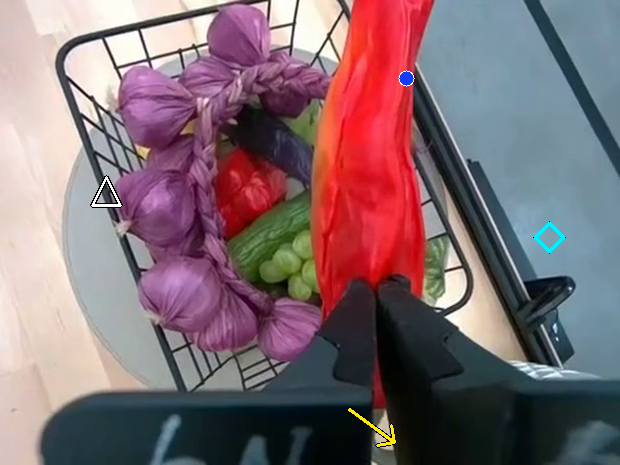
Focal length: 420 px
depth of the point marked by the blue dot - 10.9 cm
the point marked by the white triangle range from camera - 27.7 cm
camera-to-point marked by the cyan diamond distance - 138.7 cm
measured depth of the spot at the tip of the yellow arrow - 8.0 cm
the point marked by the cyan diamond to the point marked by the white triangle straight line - 146.0 cm
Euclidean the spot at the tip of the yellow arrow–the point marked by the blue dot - 8.6 cm
